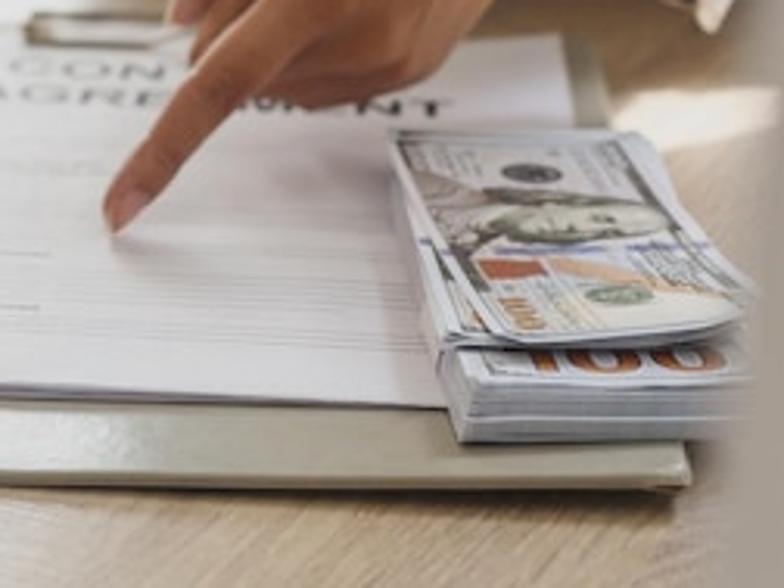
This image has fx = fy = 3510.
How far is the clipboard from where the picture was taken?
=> Roughly 0.729 m.
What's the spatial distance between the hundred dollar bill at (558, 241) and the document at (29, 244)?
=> Roughly 0.123 m.
